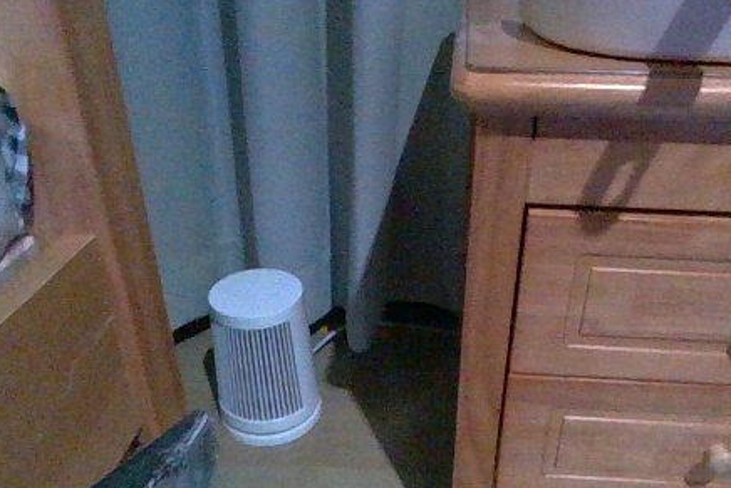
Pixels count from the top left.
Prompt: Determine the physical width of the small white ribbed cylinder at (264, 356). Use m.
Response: About 0.119m

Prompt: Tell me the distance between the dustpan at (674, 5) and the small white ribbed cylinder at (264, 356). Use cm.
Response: About 56.2cm

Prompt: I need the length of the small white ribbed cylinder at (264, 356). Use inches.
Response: About 8.6in

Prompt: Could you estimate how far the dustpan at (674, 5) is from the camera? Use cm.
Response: About 38.4cm

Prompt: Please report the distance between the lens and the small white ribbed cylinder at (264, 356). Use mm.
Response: About 774mm

